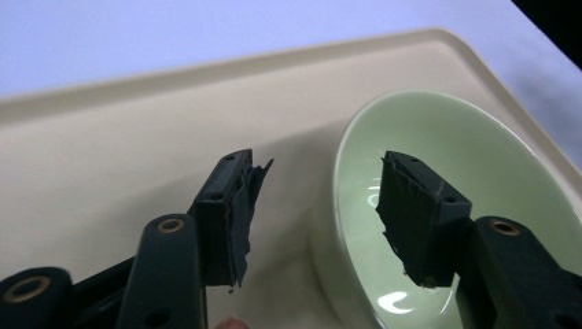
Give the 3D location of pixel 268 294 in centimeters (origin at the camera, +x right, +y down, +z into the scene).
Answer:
(-1.0, 5.9, 13.6)

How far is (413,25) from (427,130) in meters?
0.178

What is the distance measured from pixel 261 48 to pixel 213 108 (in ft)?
0.224

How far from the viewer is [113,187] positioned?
13.4cm

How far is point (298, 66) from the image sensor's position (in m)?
0.206

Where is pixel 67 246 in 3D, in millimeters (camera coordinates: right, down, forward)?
(-89, 33, 118)

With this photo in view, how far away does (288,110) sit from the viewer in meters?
0.188

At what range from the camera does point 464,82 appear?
27.4 centimetres

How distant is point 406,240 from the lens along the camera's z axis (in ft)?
0.285

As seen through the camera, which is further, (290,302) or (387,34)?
(387,34)

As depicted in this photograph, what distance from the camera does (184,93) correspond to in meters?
0.168

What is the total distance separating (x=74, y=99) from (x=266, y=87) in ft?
0.335

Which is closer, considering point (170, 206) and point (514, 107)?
point (170, 206)

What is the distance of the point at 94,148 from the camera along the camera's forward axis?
0.453 ft

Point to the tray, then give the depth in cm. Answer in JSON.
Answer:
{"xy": [125, 170], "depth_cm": 13.9}

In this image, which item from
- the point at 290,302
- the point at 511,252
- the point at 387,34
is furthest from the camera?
the point at 387,34

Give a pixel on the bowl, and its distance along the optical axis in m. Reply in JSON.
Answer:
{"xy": [500, 173], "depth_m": 0.167}

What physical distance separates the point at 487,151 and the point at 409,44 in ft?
0.467

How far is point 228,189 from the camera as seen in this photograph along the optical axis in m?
0.080
